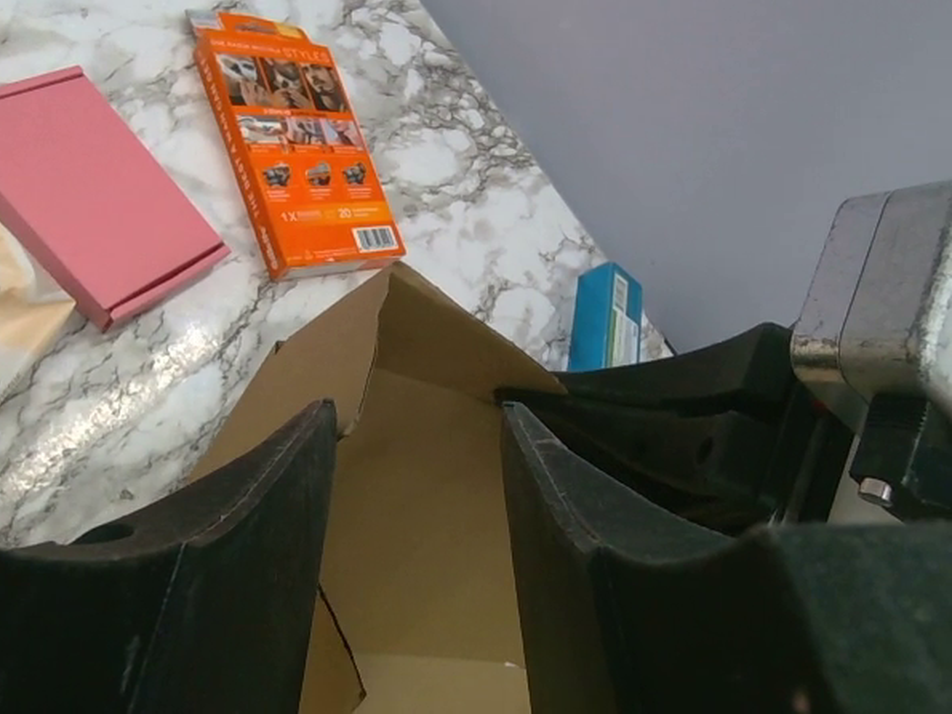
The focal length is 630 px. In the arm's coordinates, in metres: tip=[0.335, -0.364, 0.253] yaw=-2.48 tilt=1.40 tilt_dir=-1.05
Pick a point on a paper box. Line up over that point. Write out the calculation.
Paper box: at (40, 152)
Going straight down, the gripper lands at: (149, 544)
Offset right in the picture ≈ -0.098 m
Offset up in the picture ≈ 0.178 m
Picture right, in the arm's axes = (cos(yaw), sin(yaw)) = (cos(-2.48), sin(-2.48)) = (-0.789, -0.614)
Picture up, in the arm's axes = (-sin(yaw), cos(yaw)) = (0.614, -0.789)
Move = offset right × picture right + offset up × picture up = -0.098 × (-0.789, -0.614) + 0.178 × (0.614, -0.789) = (0.187, -0.080) m
Goal = tip + move = (0.335, -0.364) + (0.187, -0.080) = (0.522, -0.444) m
Length of the move = √(0.187² + (-0.080)²) = 0.203 m
Lined up before the move (within 0.02 m)? 0.203 ≥ 0.02, so no
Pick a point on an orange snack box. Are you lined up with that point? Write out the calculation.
Orange snack box: at (320, 216)
Going straight down, the gripper lands at: (149, 544)
Offset right in the picture ≈ 0.058 m
Offset up in the picture ≈ 0.211 m
Picture right, in the arm's axes = (cos(yaw), sin(yaw)) = (cos(-2.48), sin(-2.48)) = (-0.789, -0.614)
Picture up, in the arm's axes = (-sin(yaw), cos(yaw)) = (0.614, -0.789)
Move = offset right × picture right + offset up × picture up = 0.058 × (-0.789, -0.614) + 0.211 × (0.614, -0.789) = (0.084, -0.202) m
Goal = tip + move = (0.335, -0.364) + (0.084, -0.202) = (0.419, -0.566) m
Length of the move = √(0.084² + (-0.202)²) = 0.219 m
Lined up (within 0.02 m)? 0.219 ≥ 0.02, so no
